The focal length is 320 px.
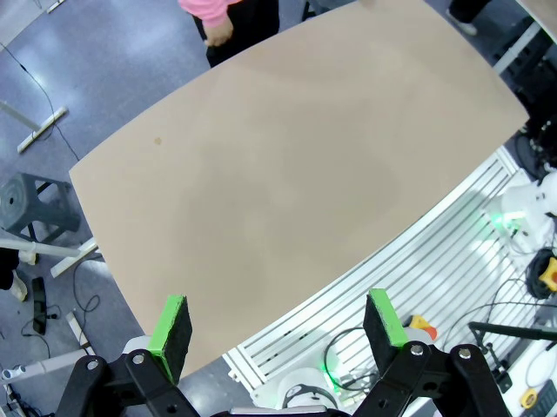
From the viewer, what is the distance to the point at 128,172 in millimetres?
701

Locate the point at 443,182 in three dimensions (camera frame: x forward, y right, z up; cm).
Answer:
(67.3, 39.1, 7.5)

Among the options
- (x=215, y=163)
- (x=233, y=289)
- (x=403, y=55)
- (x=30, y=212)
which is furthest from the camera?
(x=30, y=212)

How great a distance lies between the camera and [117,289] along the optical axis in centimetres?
153.4

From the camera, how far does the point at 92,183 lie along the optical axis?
27.56 inches

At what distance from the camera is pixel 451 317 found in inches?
29.25

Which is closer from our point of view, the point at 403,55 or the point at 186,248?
the point at 186,248

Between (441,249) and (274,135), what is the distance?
0.537m

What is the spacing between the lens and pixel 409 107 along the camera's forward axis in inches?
28.05

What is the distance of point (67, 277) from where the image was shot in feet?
5.075

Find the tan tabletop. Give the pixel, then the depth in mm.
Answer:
[297,175], 686 mm

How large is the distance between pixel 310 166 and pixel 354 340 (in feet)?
1.467

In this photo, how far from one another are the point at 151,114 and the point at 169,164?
0.156m

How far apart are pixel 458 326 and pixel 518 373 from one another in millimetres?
276

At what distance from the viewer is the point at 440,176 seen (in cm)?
67.6

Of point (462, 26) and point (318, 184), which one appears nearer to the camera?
point (318, 184)

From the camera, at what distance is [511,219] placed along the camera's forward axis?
2.423 ft

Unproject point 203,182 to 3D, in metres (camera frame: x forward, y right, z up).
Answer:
(0.690, -0.166, 0.071)
